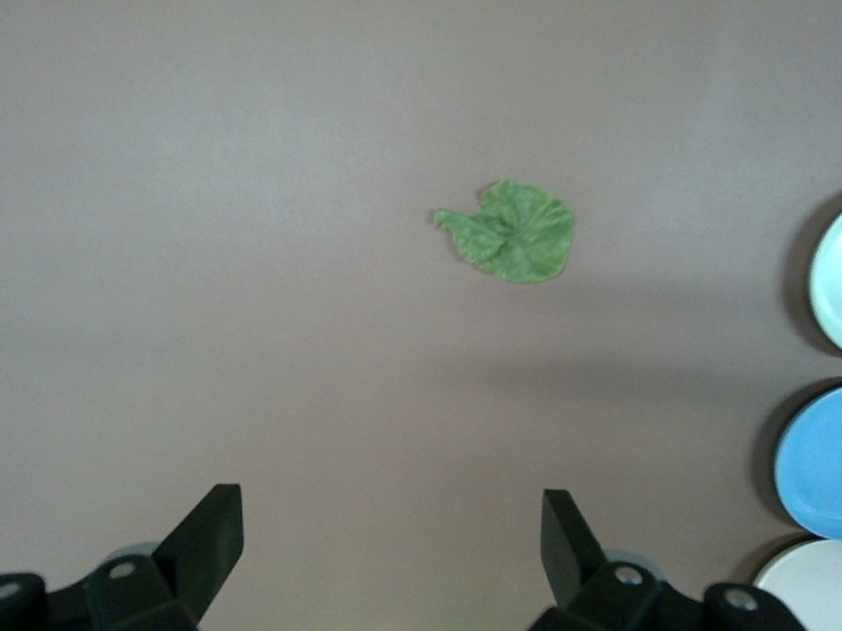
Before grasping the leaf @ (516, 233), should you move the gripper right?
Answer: yes
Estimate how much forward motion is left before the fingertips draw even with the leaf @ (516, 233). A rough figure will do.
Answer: 0.40 m
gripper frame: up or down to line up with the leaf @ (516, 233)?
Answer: up
